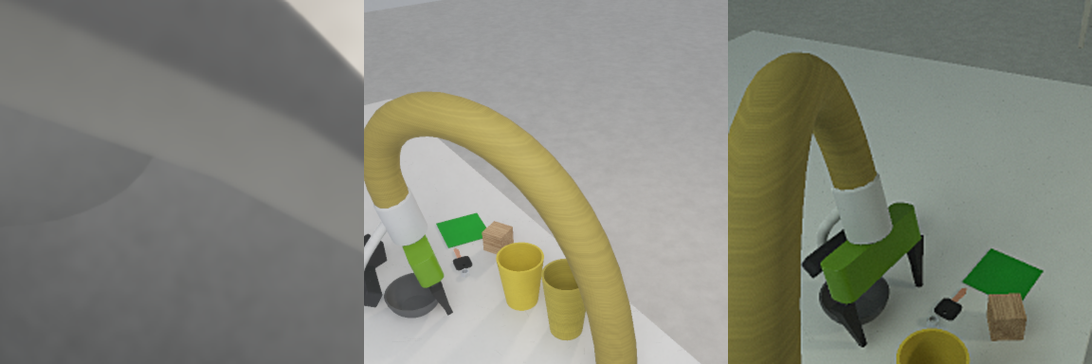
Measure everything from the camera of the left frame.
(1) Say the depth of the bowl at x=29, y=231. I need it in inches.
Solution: Estimated at 2.9 in.
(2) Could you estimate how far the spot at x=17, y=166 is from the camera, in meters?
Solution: Around 0.064 m.
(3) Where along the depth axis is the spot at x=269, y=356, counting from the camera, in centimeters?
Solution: Around 6.2 cm.
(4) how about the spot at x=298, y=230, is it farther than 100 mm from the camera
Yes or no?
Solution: No.
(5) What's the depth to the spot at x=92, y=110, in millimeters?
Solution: I'd say 15 mm.
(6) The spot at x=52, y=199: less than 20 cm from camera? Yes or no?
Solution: Yes.
